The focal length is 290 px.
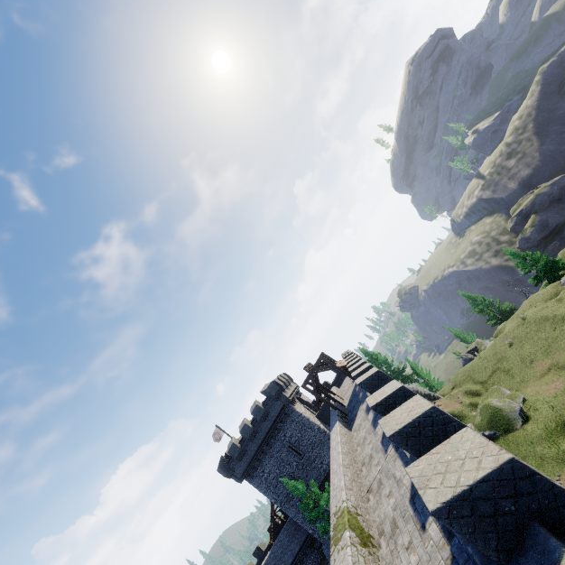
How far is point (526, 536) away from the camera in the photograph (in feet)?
11.6

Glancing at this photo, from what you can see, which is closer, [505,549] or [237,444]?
[505,549]

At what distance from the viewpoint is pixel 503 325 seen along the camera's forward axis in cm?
3684

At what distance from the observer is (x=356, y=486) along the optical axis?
11754 mm

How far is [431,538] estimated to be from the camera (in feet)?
21.9

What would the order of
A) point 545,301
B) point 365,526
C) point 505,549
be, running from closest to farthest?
point 505,549, point 365,526, point 545,301

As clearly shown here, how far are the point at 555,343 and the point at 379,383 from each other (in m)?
22.1

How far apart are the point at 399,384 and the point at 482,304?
4508 centimetres

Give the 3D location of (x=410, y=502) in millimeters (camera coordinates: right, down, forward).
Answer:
(3704, 6364, 8289)

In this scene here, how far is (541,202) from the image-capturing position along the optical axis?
69.2 m

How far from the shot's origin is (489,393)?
1053 inches

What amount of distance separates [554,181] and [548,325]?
64.0 meters

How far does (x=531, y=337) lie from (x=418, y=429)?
31024 mm

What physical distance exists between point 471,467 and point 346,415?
20703 mm

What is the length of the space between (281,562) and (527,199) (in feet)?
299

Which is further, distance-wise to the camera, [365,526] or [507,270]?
[507,270]

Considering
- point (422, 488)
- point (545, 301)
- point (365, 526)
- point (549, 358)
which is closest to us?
point (422, 488)

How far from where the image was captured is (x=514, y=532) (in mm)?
3605

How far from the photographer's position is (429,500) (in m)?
3.99

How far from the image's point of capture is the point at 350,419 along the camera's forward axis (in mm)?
21575

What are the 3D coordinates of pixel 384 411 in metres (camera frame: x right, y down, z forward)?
(3.37, 4.26, 9.51)

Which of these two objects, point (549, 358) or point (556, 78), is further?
point (556, 78)

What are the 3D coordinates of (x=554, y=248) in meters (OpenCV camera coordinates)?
(63.39, -7.80, 66.97)
